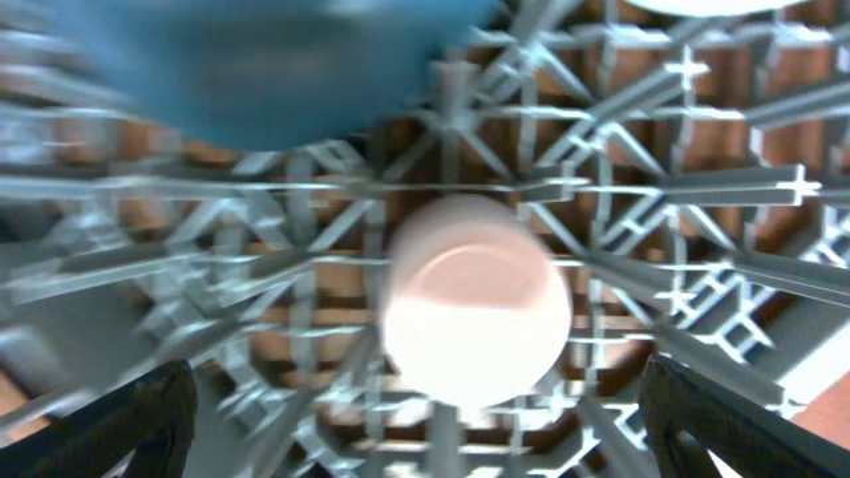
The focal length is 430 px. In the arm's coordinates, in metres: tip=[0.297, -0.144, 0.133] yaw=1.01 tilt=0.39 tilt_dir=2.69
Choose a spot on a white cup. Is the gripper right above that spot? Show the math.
White cup: at (477, 300)
Going straight down, the gripper lands at: (426, 339)
Gap right in the image ~ 0.016 m
Gap up in the image ~ 0.012 m
Image right, in the arm's axes = (cos(yaw), sin(yaw)) = (cos(1.01), sin(1.01)) = (0.532, 0.847)
Image up, in the arm's axes = (-sin(yaw), cos(yaw)) = (-0.847, 0.532)
Move = gap right * image right + gap up * image up = 0.016 * (0.532, 0.847) + 0.012 * (-0.847, 0.532) = (-0.002, 0.020) m
Goal = tip + move = (0.297, -0.144) + (-0.002, 0.020) = (0.295, -0.124) m
Length of the move = sqrt((-0.002)**2 + 0.020**2) = 0.02010 m
Lined up (within 0.02 m)? 0.02010 >= 0.02, so no
